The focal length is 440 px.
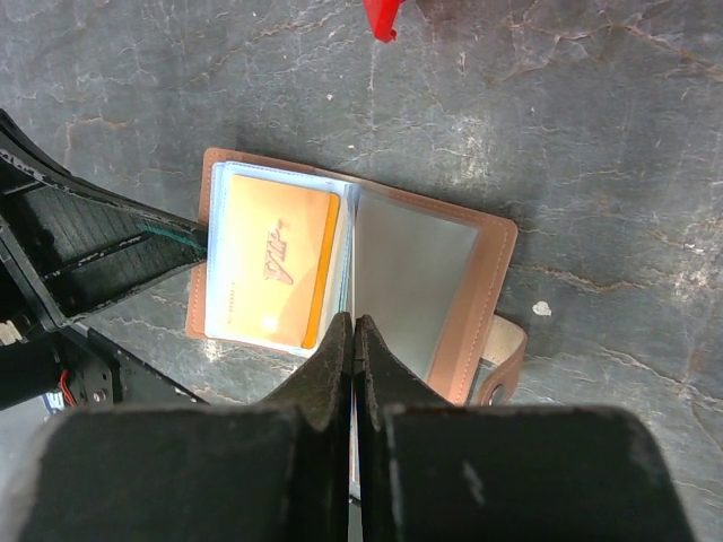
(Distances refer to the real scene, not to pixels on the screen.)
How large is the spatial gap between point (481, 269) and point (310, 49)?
132mm

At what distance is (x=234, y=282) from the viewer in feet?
0.753

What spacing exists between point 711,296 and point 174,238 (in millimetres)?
227

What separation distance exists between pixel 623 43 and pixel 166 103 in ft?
0.804

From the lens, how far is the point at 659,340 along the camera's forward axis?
16.1cm

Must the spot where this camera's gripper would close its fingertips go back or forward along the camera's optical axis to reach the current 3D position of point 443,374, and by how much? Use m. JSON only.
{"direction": "forward", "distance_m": 0.053}

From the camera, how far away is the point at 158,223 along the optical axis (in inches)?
8.54

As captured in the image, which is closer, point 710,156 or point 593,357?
point 710,156

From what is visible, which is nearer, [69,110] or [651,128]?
[651,128]

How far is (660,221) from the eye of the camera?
153mm

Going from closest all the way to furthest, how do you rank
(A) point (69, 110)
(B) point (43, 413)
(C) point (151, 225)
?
(C) point (151, 225) → (A) point (69, 110) → (B) point (43, 413)

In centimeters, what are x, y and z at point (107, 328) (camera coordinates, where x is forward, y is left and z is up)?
(37.6, 21.5, -4.7)

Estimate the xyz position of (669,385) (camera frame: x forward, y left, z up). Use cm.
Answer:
(16.3, -11.5, -4.2)

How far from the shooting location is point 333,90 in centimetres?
20.9

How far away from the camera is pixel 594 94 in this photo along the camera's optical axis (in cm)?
15.5

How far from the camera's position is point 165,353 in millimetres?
337

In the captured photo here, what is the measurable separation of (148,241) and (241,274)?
0.048 m

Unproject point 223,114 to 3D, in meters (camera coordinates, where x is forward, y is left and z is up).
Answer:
(0.250, 0.077, 0.090)

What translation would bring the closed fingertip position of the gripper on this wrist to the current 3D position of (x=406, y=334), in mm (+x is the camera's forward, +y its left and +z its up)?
(55, -24, -11)

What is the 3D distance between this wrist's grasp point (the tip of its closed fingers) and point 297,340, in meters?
0.091

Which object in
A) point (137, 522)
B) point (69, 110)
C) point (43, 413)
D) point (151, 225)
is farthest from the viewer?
point (43, 413)

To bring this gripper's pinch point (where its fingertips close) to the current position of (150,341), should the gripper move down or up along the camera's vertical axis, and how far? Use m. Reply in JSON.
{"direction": "down", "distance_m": 0.036}

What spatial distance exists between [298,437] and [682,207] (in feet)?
0.541

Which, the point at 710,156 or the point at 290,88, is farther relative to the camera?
the point at 290,88

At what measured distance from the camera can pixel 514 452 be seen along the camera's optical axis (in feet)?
0.105

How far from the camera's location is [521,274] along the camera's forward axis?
18.3 cm

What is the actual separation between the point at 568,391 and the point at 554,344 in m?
0.021
